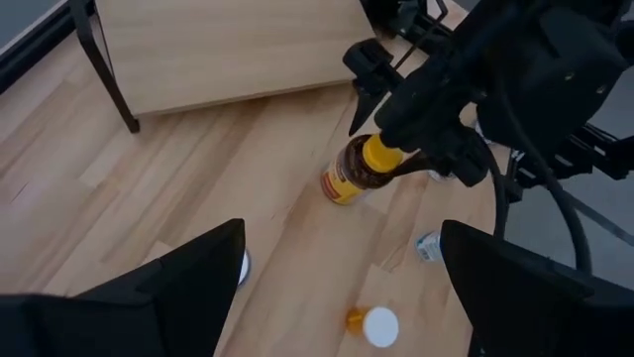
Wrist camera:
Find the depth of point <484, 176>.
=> roughly 30.7 centimeters
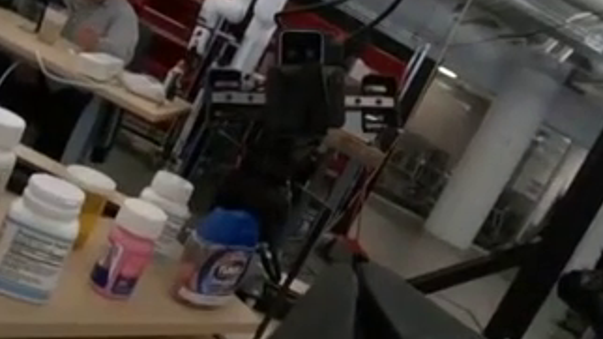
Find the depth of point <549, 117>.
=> roughly 452.6 centimeters
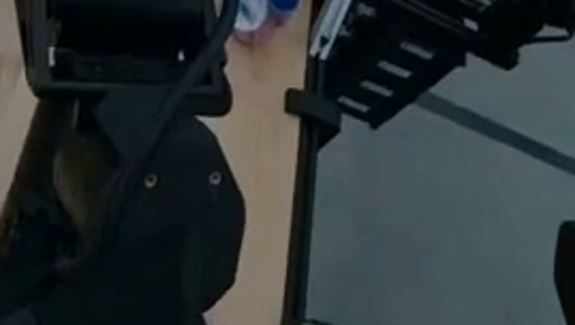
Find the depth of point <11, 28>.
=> roughly 55.9 centimeters
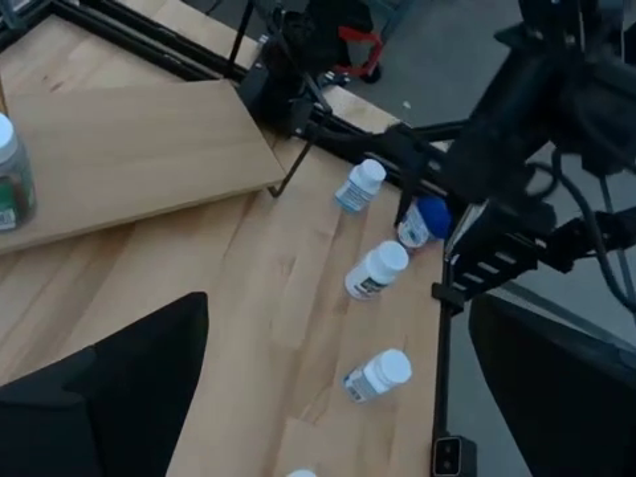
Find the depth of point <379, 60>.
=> roughly 261.5 centimeters
